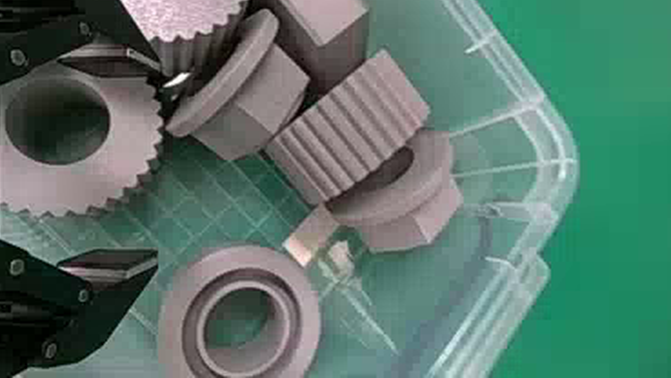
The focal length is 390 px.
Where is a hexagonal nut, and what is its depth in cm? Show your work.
Pixel: (239, 131)
Opposite edges: (217, 152), (295, 66)
Span in pixels = sqrt((295 - 217)**2 + (152 - 66)**2) = 116 px
Real span ~ 7.2 cm
Distance = focal length * real span / span in pixels = 390 * 7.2 / 116 = 24.2 cm
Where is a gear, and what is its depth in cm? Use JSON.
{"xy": [80, 120], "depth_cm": 26.1}
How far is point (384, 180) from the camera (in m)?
0.269
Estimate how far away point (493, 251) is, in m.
0.221
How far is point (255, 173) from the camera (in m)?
0.303
